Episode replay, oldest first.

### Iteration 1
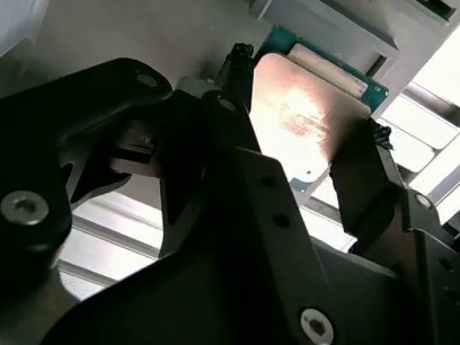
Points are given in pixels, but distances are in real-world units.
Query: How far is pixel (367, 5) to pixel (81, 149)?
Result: around 4.8 inches
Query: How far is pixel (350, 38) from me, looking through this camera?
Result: around 6.3 inches
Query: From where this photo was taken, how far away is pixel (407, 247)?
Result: around 3.8 inches

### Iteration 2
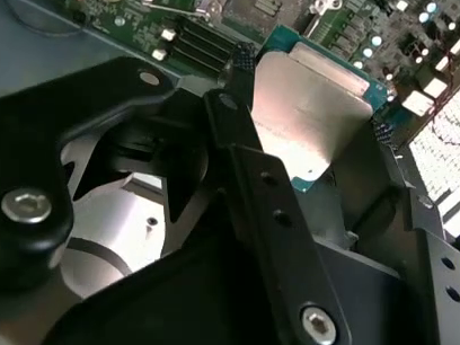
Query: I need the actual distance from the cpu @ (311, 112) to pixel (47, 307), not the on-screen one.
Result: around 4.0 inches
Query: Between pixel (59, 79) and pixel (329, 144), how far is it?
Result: around 3.6 inches
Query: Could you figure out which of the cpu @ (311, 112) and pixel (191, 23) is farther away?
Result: pixel (191, 23)

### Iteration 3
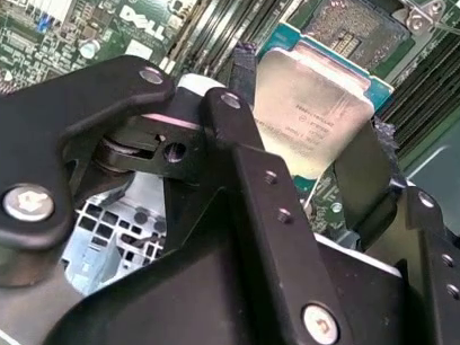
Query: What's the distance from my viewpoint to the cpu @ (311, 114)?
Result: around 5.8 inches
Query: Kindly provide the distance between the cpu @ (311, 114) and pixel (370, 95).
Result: around 0.8 inches
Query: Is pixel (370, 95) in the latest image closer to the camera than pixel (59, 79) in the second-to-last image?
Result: no
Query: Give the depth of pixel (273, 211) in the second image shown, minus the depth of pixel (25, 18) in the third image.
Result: -6.9 inches

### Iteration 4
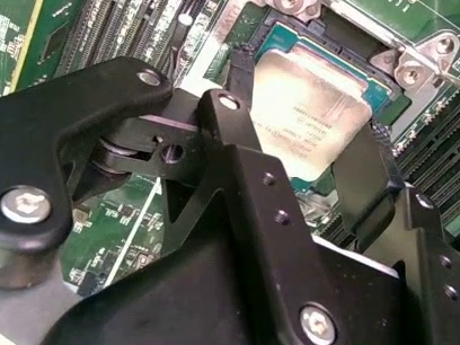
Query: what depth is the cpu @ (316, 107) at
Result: around 5.7 inches
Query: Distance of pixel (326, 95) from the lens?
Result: around 5.6 inches
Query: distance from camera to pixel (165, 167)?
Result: around 4.2 inches

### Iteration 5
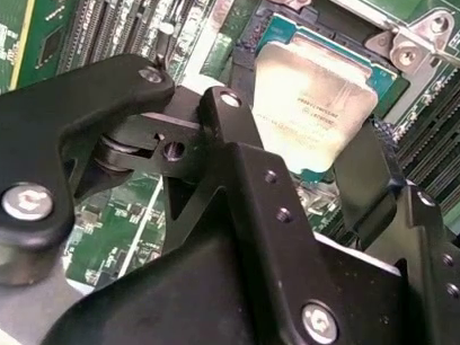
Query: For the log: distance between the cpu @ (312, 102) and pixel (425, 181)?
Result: around 2.5 inches
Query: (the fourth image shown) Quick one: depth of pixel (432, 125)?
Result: around 6.0 inches

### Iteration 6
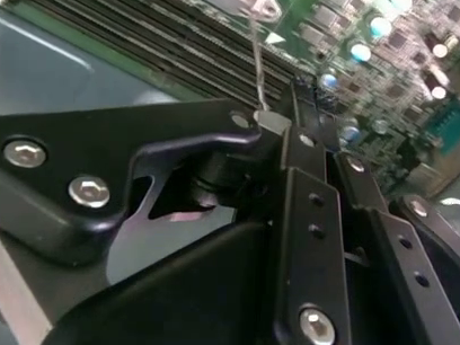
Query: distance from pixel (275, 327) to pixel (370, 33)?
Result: around 6.7 inches
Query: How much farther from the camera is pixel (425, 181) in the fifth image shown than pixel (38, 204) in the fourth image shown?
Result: 4.2 inches
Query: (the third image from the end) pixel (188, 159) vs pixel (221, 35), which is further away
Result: pixel (221, 35)
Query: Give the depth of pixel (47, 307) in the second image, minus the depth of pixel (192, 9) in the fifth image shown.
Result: -2.8 inches
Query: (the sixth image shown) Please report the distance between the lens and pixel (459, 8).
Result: around 7.4 inches
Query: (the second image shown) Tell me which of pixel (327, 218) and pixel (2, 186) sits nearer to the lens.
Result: pixel (2, 186)
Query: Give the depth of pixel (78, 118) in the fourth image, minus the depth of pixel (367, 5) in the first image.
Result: -3.1 inches
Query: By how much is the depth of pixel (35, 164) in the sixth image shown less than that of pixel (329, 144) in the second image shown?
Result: 3.0 inches
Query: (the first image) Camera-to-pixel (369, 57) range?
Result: around 6.5 inches
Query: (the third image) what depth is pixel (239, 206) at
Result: around 3.1 inches
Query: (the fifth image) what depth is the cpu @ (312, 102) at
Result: around 5.6 inches
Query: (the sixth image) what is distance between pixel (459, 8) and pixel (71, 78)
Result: around 7.1 inches
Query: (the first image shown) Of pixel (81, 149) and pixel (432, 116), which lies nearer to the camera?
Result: pixel (81, 149)
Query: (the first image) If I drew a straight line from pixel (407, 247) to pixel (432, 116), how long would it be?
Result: around 4.8 inches
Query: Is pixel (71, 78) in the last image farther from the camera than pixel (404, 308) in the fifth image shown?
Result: yes
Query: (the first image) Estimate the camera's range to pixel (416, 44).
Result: around 6.6 inches
